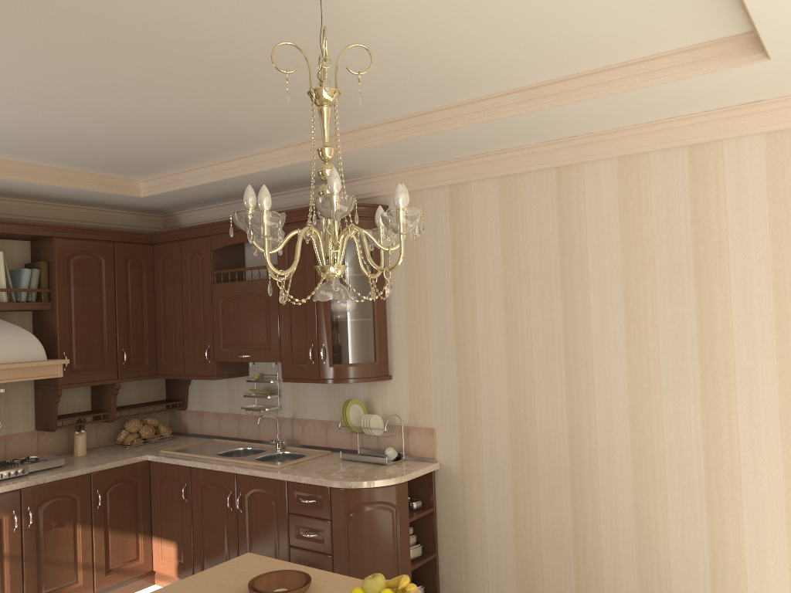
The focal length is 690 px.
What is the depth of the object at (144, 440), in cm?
482.5
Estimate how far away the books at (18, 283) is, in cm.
423.9
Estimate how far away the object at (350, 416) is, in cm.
402.5
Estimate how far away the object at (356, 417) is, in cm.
401.4
